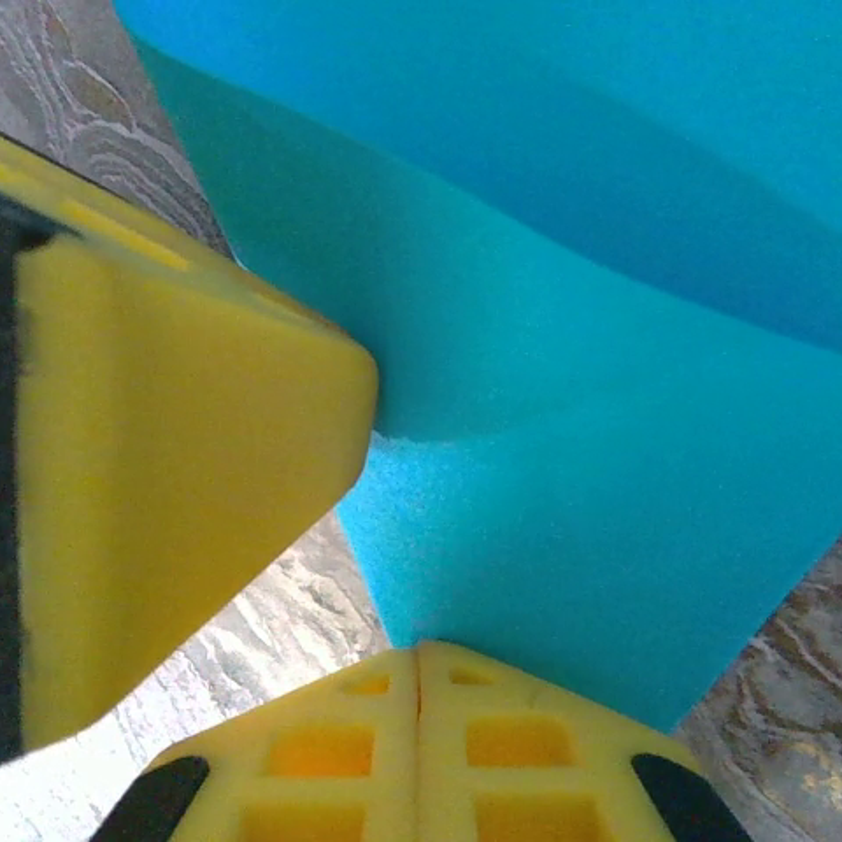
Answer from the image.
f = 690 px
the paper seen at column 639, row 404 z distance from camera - 6.9 cm
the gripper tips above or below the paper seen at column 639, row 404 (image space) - Below
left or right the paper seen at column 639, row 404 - Right
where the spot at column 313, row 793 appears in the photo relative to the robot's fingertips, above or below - Below
